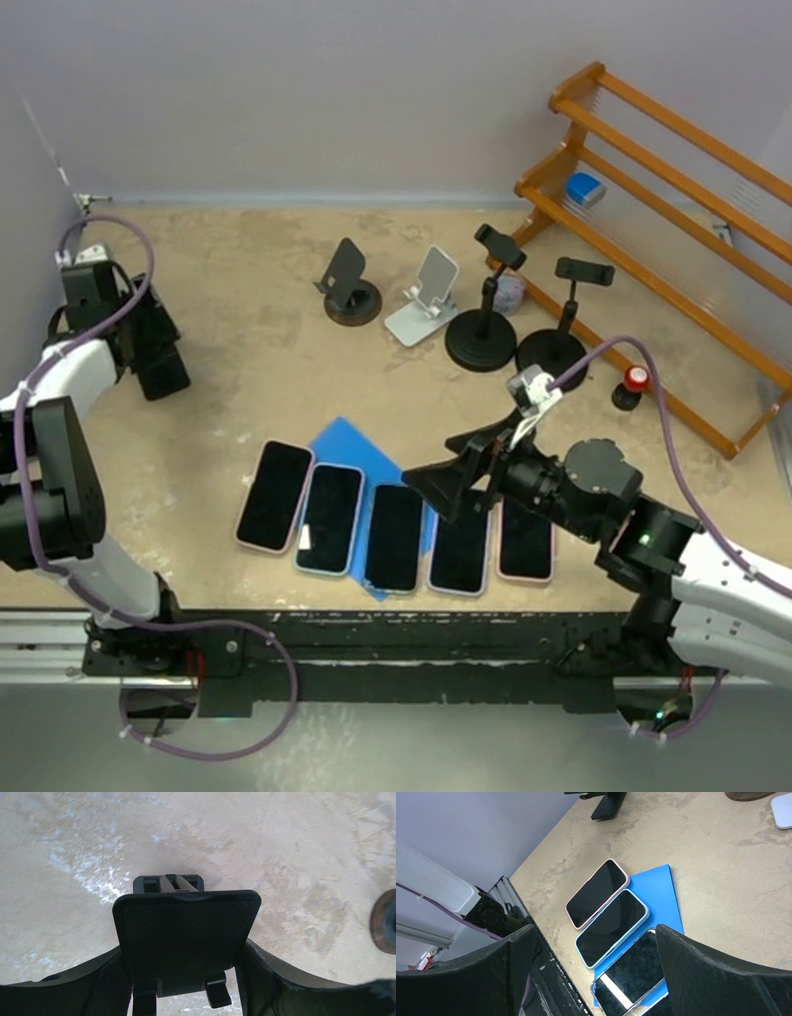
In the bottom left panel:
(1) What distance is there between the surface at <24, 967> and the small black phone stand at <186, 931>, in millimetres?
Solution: roughly 185 millimetres
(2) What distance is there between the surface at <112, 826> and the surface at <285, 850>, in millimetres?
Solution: roughly 192 millimetres
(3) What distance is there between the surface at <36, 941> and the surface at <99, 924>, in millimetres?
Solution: roughly 57 millimetres
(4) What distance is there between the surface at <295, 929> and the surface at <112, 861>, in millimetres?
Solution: roughly 224 millimetres
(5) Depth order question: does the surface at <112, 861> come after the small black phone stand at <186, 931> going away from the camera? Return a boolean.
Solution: true
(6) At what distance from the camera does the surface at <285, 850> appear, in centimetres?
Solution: roughly 23.8 centimetres
